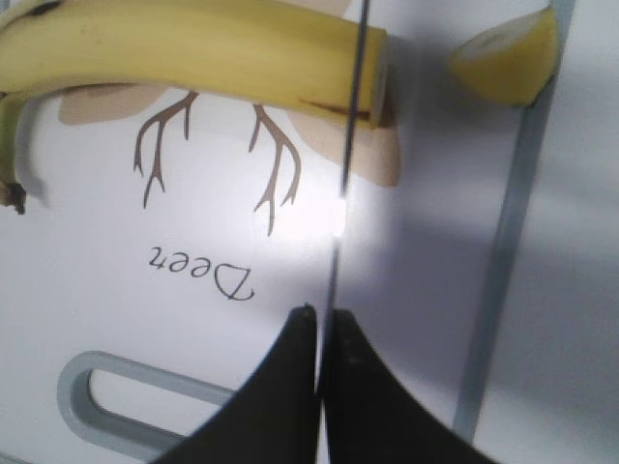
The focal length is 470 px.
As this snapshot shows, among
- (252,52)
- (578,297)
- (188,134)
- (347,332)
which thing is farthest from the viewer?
(188,134)

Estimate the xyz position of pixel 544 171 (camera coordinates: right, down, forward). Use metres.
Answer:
(0.082, -0.016, 0.170)

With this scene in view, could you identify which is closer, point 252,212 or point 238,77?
point 238,77

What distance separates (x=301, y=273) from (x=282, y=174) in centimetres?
3.9

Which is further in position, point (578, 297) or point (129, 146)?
point (129, 146)

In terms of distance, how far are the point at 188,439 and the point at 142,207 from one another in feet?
0.478

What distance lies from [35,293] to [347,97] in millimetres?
165

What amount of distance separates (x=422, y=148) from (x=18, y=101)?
0.515ft

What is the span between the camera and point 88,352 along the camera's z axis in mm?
208

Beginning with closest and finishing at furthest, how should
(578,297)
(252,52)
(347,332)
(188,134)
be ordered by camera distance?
(347,332)
(252,52)
(578,297)
(188,134)

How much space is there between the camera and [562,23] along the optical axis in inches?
6.43

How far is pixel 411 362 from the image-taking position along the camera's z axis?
181mm

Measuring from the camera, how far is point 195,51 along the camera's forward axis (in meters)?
0.153

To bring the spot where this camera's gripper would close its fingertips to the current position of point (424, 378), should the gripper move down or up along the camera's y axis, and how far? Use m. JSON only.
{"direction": "down", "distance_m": 0.029}

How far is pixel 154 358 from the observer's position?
203 mm

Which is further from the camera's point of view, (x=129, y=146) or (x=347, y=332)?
(x=129, y=146)

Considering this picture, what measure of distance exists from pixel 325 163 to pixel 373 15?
56 mm

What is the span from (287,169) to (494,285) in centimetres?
8.8

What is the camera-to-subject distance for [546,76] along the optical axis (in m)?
0.165

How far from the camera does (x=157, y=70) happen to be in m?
0.160

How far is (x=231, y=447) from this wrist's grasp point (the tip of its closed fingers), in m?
0.058

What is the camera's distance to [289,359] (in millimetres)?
91

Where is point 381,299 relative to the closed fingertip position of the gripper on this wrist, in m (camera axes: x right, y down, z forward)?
(0.024, -0.001, 0.061)

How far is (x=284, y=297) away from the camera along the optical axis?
18.8cm

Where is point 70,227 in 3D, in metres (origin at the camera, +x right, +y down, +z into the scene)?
(-0.104, 0.005, 0.206)

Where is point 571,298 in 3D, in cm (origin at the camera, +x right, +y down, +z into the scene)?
(9.2, 2.9, 17.1)

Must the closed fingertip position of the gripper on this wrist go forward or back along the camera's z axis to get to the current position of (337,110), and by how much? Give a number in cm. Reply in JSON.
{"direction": "forward", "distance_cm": 2.9}
